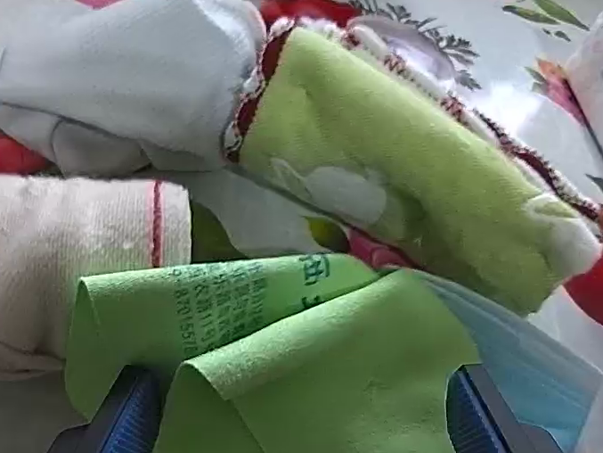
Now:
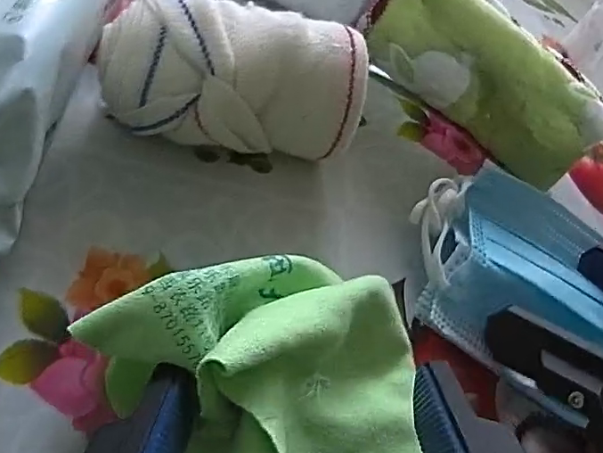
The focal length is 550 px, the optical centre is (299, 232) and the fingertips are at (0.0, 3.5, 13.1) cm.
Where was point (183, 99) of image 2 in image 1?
out of view
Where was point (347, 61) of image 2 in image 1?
[145, 256]
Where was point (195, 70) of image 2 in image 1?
out of view
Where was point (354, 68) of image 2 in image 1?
[157, 263]
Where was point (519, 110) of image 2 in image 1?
[455, 242]
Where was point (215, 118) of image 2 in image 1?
out of view
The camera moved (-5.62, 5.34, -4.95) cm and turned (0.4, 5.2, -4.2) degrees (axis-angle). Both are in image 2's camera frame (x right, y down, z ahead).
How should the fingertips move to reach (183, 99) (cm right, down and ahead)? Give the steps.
Same point in image 1: out of view, so can't triangulate
Estimated depth: about 14.4 cm
Right of the camera = (x - centre x) * depth / focal length = (183 - 299) * 14.4 / 550 = -3.0 cm
Down from the camera = (y - centre y) * depth / focal length = (99 - 232) * 14.4 / 550 = -3.5 cm
Offset = (right, down, depth) - fingertips = (-3.0, -3.5, 14.4) - (0.0, 3.5, 13.1) = (-3.0, -7.0, 1.3) cm
If I closed now, would that point be between the fingertips? no
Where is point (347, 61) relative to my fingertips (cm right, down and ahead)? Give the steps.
Same point in image 1: (145, 256)
Lens distortion: small
With the camera's turn undone = (145, 256) rotated by (-0.4, -5.2, 4.2) degrees = (88, 247)
Shift in x = 88 - 347 = -259 px
Pixels from centre = 88 - 299 = -211 px
Depth = (focal length * move right - pixels from centre * move ahead) / shift = (550 * (-5.62) - (-211) * (-4.95)) / (-259) = (-3091 - 1044.45) / (-259) = -4135.45 / (-259) = 16.0 cm
Right of the camera: about 1.5 cm
Down from the camera: about -5.1 cm
Offset = (right, down, depth) - fingertips = (1.5, -5.1, 16.0) - (0.0, 3.5, 13.1) = (1.5, -8.6, 2.9) cm
If I closed now, would that point be between the fingertips? no
